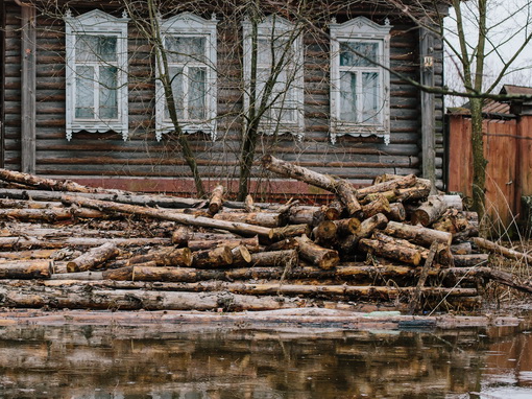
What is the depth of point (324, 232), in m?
9.55
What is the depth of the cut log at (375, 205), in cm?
987.5
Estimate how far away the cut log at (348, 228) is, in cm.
953.9
